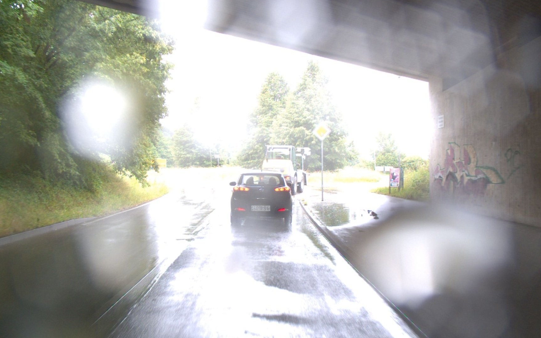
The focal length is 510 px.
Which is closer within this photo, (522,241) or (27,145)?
(522,241)

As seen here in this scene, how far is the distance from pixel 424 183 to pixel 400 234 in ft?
39.7

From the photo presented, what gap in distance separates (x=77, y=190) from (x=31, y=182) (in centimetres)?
311

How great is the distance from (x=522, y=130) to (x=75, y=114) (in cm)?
1457

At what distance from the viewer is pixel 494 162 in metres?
14.0

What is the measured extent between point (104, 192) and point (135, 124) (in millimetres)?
4130

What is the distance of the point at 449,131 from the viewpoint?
55.9 ft

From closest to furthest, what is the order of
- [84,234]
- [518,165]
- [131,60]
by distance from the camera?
1. [84,234]
2. [518,165]
3. [131,60]

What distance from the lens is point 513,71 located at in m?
12.9

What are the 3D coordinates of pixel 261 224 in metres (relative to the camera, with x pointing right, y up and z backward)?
(-0.23, -1.41, -13.43)

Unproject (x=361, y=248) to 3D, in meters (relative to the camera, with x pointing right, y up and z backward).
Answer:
(1.61, -1.36, -9.10)

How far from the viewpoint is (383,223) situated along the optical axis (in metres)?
13.0

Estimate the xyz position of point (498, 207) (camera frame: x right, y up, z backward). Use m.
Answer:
(6.12, -0.99, -13.73)

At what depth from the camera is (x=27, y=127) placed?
15880 millimetres

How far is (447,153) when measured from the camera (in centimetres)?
1719

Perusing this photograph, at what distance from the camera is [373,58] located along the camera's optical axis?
15.2 m

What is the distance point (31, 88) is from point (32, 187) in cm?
394

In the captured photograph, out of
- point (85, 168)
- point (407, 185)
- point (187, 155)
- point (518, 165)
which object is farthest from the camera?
point (187, 155)

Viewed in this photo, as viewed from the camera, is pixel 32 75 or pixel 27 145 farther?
pixel 27 145

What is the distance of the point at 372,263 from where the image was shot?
764 centimetres

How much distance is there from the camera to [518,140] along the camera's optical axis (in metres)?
12.7

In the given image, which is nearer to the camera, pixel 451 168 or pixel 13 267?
pixel 13 267

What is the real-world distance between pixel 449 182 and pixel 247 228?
7711 mm
